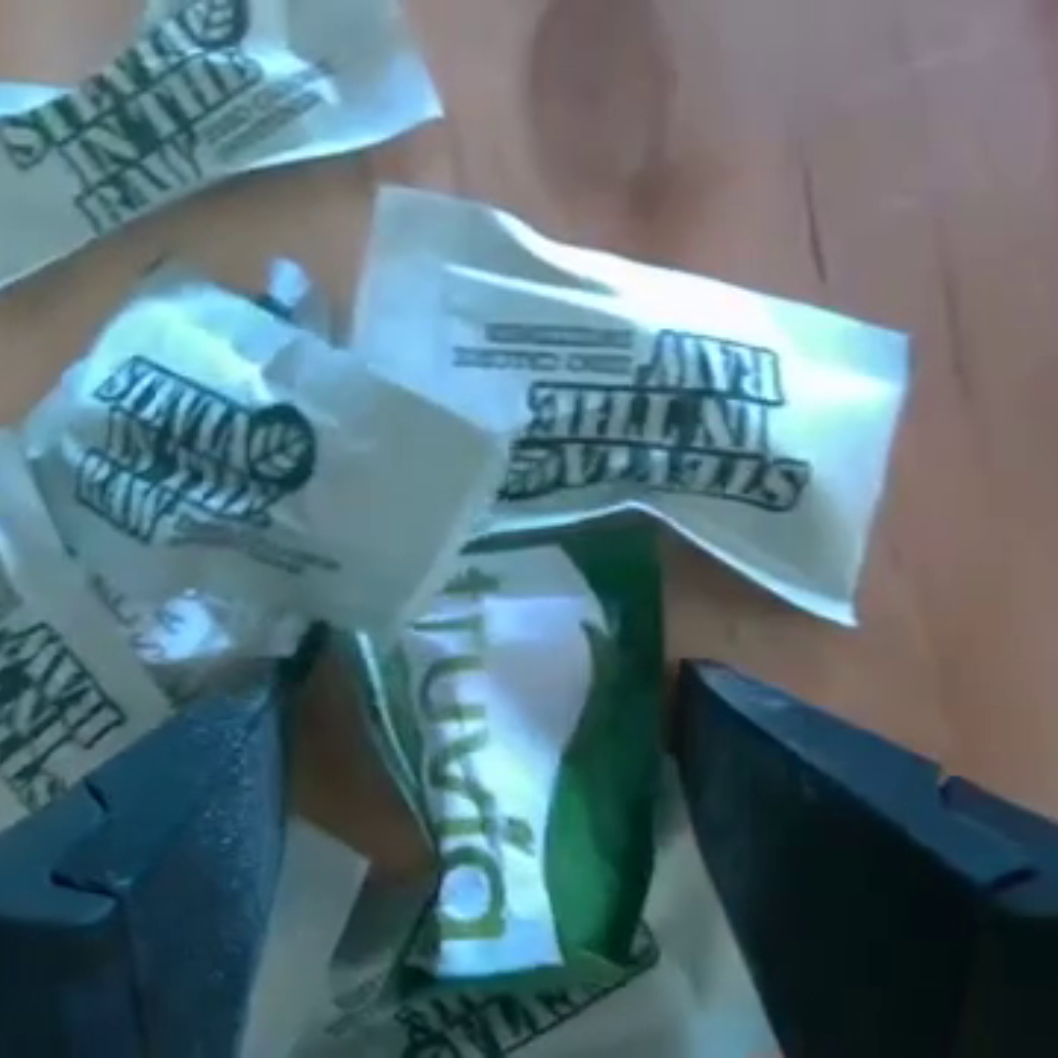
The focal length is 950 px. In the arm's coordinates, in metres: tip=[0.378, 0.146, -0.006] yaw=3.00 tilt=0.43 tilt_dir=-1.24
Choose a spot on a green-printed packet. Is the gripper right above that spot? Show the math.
Green-printed packet: pixel (515, 771)
Where the gripper would land: (497, 695)
Offset right in the image ≈ 0.003 m
Offset up in the image ≈ -0.008 m
Image right, in the arm's axes = (cos(yaw), sin(yaw)) = (cos(3.00), sin(3.00)) = (-0.990, 0.141)
Image up, in the arm's axes = (-sin(yaw), cos(yaw)) = (-0.141, -0.990)
Move = offset right * image right + offset up * image up = 0.003 * (-0.990, 0.141) + (-0.008) * (-0.141, -0.990) = (-0.002, 0.008) m
New position = tip + move = (0.378, 0.146) + (-0.002, 0.008) = (0.376, 0.154) m
Length of the move = sqrt((-0.002)^2 + 0.008^2) = 0.008 m
Lined up (within 0.02 m)? 0.008 < 0.02, so yes
